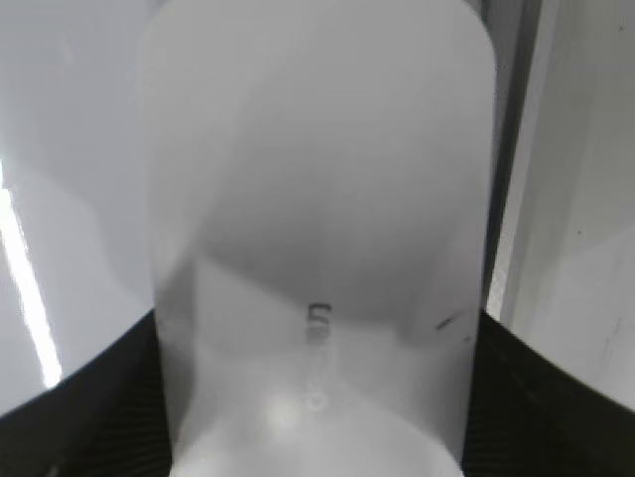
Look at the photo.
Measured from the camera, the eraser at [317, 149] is 3.2 in away.
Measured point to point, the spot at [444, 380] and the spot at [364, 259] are 1.2 in apart.
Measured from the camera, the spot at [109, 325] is 6.0 in away.
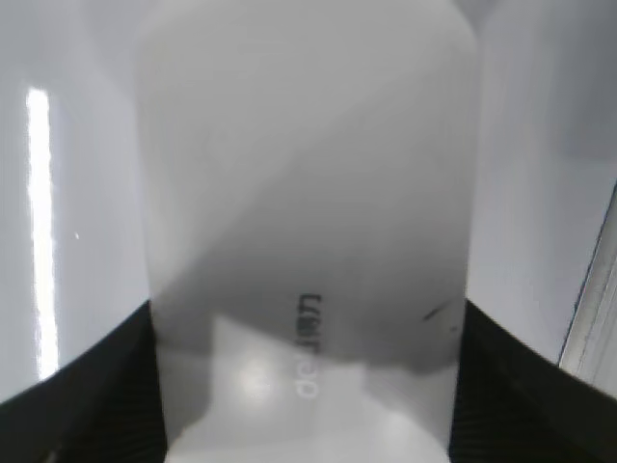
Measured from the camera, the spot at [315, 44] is 3.1 in away.
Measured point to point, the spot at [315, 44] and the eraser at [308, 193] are 1.0 in apart.
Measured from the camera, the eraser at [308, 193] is 3.2 in away.
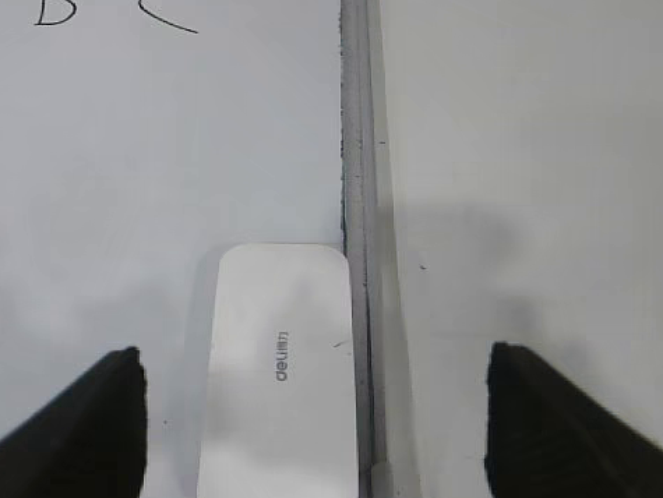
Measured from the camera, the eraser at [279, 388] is 10.8 in away.
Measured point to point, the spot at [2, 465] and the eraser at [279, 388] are 7.8 in apart.
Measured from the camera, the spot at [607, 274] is 14.3 in away.
